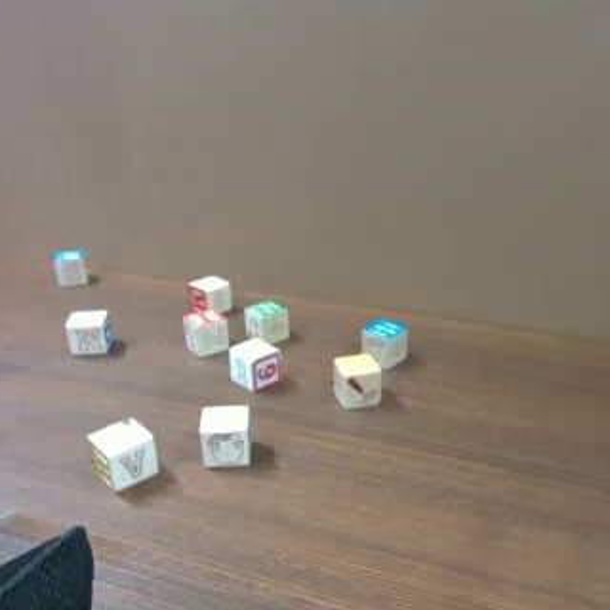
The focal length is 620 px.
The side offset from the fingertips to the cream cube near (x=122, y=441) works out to 16.8 centimetres left.
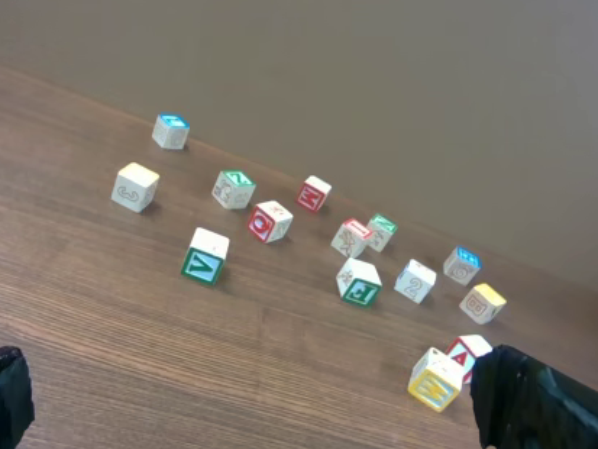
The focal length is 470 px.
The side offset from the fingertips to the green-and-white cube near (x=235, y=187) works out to 2.6 centimetres left.
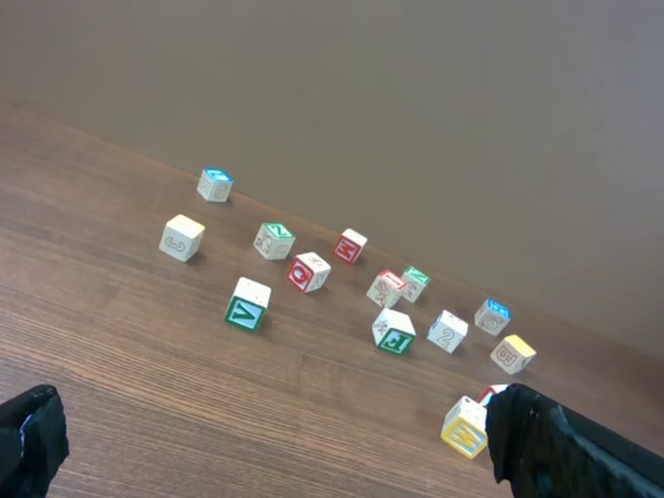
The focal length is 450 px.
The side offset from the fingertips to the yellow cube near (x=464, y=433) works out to 14.5 centimetres right.
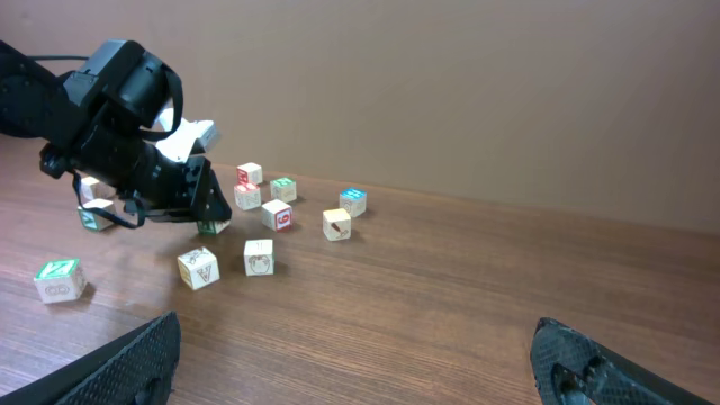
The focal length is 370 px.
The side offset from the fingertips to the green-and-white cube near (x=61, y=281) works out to 28.9 centimetres left.
